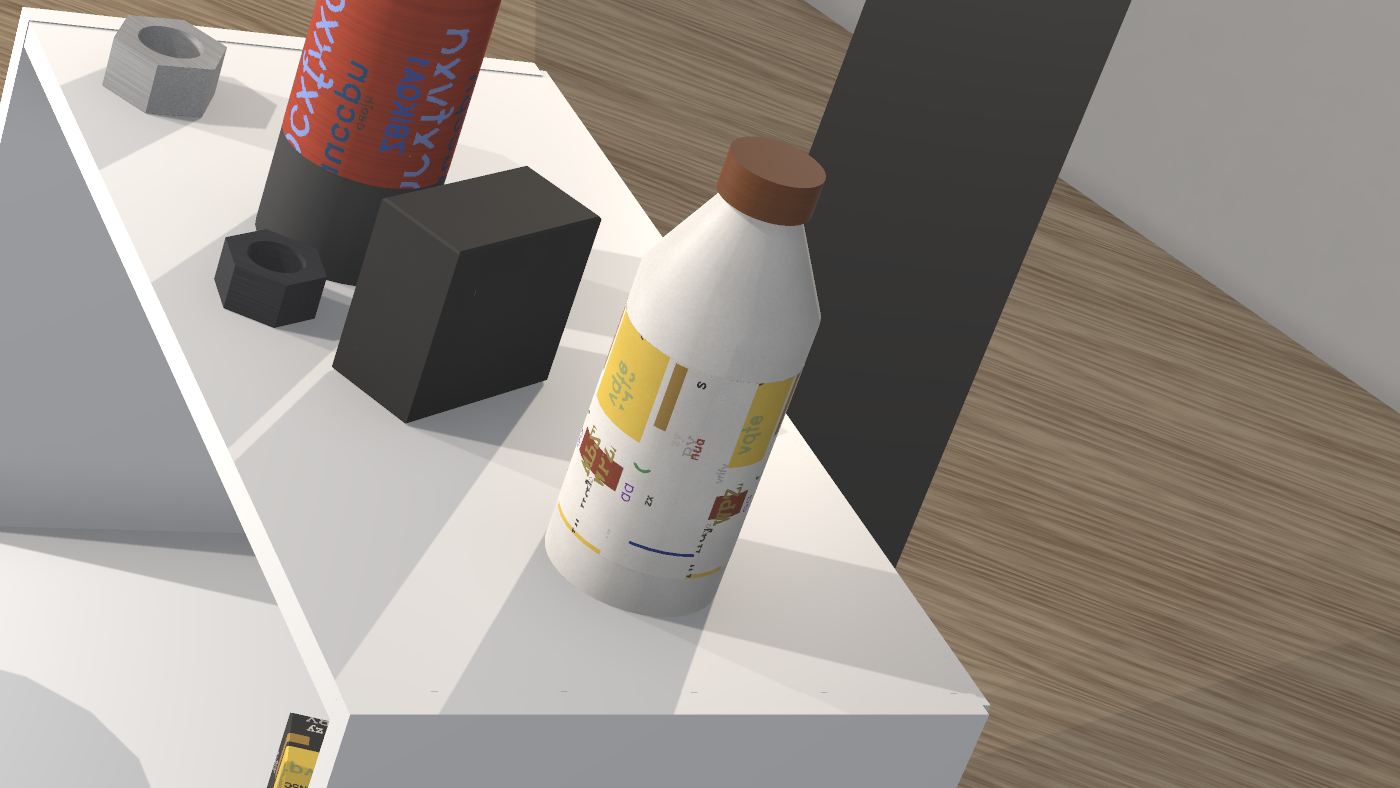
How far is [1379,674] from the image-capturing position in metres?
3.605

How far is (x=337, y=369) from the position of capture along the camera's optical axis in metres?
1.051

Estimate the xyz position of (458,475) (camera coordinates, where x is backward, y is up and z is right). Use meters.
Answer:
(-1.021, -0.026, -0.078)

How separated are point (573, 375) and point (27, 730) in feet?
0.925

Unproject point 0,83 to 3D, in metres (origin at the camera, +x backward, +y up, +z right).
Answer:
(-3.777, 0.370, -0.833)

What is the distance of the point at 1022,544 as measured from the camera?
11.819ft

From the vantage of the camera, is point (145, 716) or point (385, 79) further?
point (145, 716)

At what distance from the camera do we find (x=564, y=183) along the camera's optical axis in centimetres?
122.6

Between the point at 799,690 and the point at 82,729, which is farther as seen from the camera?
the point at 82,729

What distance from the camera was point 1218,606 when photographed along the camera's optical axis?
11.885 feet

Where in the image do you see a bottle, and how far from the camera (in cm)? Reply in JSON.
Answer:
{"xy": [693, 391], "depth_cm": 94.6}

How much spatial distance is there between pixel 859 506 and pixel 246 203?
1.416 meters

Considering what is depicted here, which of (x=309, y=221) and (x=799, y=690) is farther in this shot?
(x=309, y=221)

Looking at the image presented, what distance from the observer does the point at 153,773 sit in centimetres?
122.3

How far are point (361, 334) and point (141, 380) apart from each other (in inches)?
11.79

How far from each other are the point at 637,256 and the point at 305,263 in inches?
6.41

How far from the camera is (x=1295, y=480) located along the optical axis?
3957 millimetres

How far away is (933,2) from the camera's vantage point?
91.08 inches
